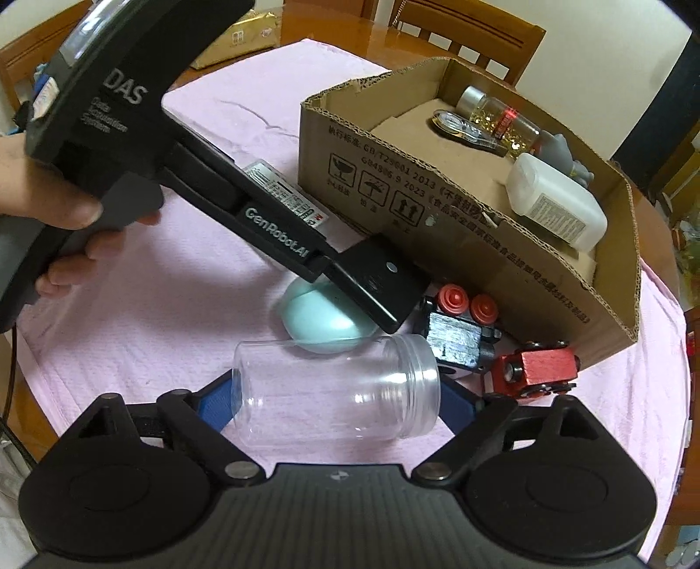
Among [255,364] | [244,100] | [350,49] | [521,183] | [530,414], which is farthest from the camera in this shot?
[350,49]

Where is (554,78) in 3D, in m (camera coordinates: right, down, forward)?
(1.222, -1.270, 1.220)

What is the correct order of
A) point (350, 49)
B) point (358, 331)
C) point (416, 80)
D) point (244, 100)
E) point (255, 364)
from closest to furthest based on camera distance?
point (255, 364), point (358, 331), point (416, 80), point (244, 100), point (350, 49)

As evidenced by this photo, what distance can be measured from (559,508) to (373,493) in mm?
35

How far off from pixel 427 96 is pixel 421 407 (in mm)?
335

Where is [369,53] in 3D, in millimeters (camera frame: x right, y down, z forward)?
(45, -382, 394)

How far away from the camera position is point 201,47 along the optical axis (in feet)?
0.282

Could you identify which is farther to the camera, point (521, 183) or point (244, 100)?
point (244, 100)

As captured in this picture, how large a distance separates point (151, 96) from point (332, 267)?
0.390 ft

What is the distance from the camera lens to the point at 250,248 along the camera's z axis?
0.208 meters

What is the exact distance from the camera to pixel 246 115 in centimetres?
27.4

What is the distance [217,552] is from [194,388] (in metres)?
0.145

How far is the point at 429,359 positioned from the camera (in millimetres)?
125

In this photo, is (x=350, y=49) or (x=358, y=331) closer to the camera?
(x=358, y=331)

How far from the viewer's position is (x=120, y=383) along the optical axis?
0.156m

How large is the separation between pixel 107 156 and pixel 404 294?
162mm

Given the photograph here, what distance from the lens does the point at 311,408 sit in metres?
0.115

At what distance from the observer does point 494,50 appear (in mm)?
556

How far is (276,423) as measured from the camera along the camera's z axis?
112mm

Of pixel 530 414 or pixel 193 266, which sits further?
pixel 193 266

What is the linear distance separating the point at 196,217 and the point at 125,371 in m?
0.118

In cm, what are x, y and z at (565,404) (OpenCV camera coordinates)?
(6.7, 3.1, 7.6)

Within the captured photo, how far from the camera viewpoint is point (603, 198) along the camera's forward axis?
0.272 m
